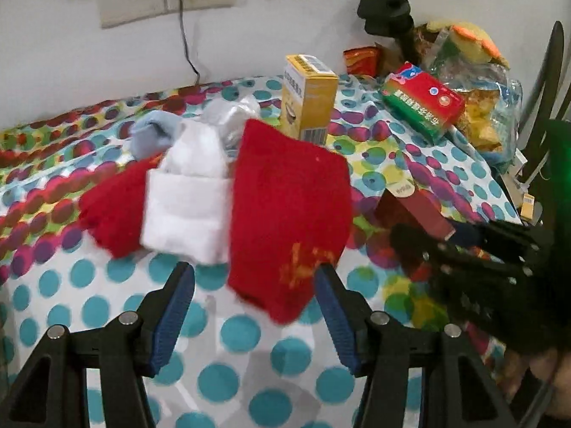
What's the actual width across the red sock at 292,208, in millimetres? 64 millimetres.
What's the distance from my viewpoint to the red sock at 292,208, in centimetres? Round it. 13 centimetres.
